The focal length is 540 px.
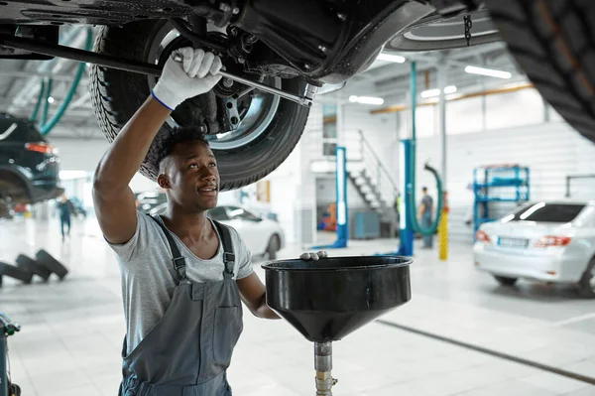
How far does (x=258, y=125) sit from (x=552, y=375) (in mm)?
2513

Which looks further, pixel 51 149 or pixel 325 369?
pixel 51 149

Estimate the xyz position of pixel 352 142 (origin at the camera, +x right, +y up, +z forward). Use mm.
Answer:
(1725, 1740, 17016)

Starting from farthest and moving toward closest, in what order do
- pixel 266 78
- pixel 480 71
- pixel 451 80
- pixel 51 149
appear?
pixel 451 80 → pixel 480 71 → pixel 51 149 → pixel 266 78

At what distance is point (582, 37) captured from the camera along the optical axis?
0.64m

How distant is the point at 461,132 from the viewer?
15.2m

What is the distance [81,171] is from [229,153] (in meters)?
22.5

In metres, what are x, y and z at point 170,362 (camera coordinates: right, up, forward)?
(-0.36, -0.46, 1.52)

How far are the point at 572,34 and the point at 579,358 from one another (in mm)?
3685

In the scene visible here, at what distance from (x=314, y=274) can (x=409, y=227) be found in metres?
8.56

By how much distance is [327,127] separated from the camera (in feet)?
57.0

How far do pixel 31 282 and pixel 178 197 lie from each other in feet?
20.2

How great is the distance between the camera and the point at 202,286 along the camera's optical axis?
1.57 m

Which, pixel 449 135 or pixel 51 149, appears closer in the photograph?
pixel 51 149

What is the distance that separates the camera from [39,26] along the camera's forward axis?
1.68m

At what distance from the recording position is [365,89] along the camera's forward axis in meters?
16.9

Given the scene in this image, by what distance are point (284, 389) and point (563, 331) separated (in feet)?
8.27

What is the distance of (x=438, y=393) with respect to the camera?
10.2 feet

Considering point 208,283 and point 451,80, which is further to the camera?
point 451,80

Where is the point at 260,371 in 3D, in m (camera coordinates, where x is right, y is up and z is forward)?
(-0.24, -1.14, 3.56)

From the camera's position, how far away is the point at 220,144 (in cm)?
211

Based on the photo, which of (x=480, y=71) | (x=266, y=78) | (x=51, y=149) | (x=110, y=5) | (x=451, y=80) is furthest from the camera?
(x=451, y=80)

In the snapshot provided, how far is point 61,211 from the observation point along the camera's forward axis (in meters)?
13.7
